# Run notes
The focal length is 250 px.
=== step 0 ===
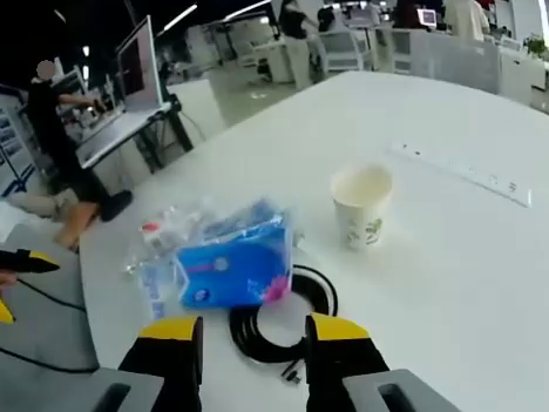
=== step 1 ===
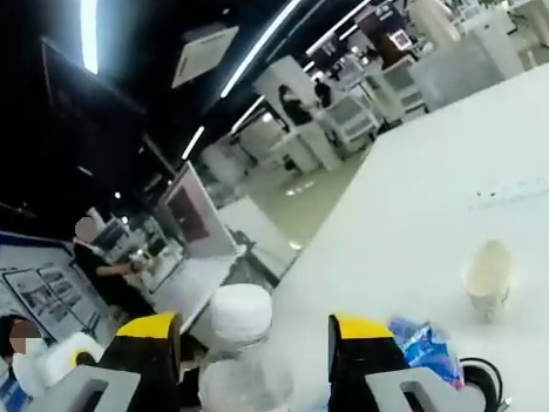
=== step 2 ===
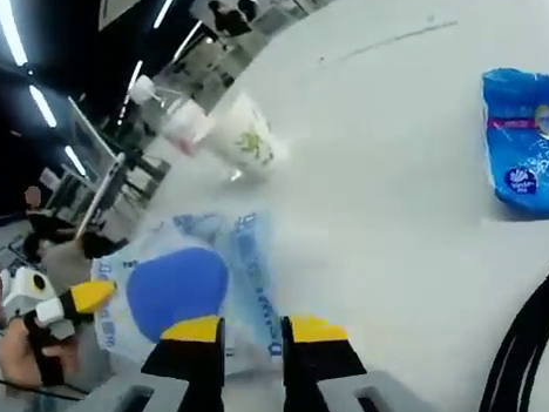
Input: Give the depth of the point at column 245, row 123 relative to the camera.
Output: That's 0.7 ft.
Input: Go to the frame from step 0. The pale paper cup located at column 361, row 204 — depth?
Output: Depth: 0.7 ft.
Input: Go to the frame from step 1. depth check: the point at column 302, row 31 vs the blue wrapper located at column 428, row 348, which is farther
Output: The point at column 302, row 31.
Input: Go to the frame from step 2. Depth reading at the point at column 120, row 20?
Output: 8.3 ft or so.
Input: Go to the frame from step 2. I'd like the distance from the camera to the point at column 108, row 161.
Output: Approximately 2.0 ft.
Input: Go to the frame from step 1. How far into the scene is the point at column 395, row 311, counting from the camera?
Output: That's 1.1 ft.
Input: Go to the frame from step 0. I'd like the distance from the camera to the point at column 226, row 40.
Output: Its depth is about 14.2 ft.
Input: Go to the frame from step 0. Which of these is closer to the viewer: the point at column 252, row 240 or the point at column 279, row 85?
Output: The point at column 252, row 240 is the nearer one.
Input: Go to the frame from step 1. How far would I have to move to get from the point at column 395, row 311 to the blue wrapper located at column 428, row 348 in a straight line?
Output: Somewhere around 0.5 ft.
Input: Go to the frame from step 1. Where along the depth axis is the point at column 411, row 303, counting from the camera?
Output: Close to 1.1 ft.
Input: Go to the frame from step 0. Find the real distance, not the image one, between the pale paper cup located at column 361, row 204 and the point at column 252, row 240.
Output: My estimate is 0.4 ft.
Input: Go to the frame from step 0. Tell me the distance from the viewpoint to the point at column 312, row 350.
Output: The point at column 312, row 350 sits about 0.3 ft away.
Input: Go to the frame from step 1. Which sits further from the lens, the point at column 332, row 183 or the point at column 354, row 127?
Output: The farther one is the point at column 332, row 183.
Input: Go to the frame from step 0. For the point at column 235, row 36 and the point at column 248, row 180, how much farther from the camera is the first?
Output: Around 12.4 ft deeper.
